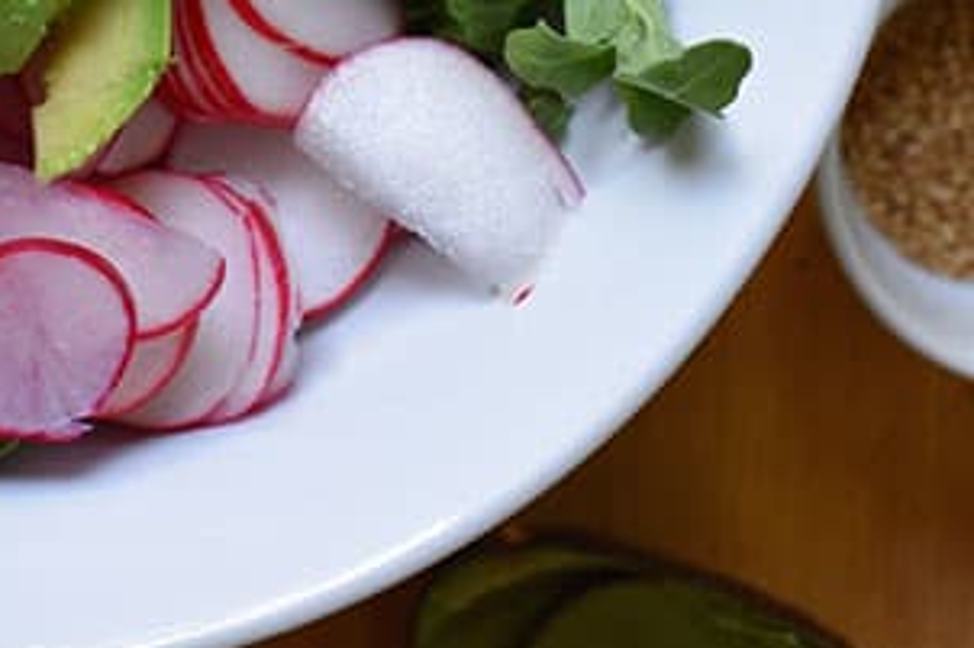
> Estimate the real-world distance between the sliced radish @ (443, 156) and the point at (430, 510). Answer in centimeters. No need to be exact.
5 cm.
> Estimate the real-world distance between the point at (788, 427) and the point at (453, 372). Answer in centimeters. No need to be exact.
9 cm.
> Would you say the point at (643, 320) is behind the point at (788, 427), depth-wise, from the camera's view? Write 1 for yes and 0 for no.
0
